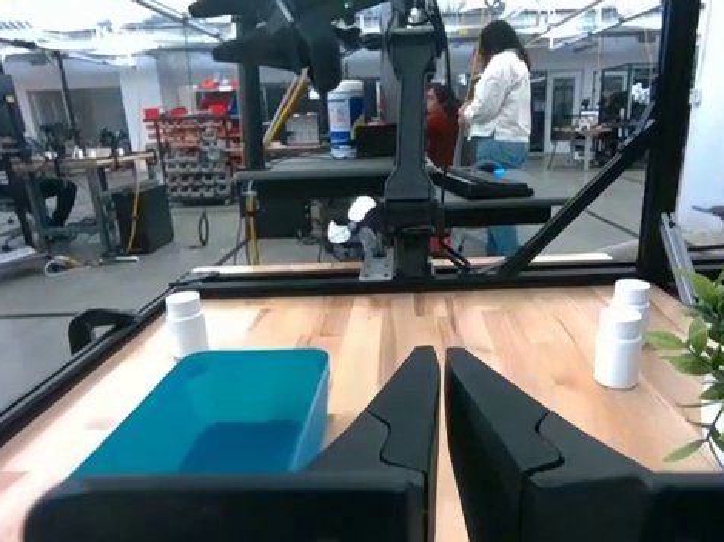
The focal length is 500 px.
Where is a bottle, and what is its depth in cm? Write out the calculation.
Position in the image: (184, 307)
Edges: (167, 327), (204, 320)
Span in the image = sqrt((204 - 167)^2 + (327 - 320)^2) = 38 px
Real span ≈ 3.9 cm
Depth = focal length * real span / span in the image = 500 * 3.9 / 38 = 51.3 cm
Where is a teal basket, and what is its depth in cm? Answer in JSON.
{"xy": [228, 418], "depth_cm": 46.2}
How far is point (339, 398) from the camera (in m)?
0.507
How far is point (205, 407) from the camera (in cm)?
45.4
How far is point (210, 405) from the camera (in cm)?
45.6
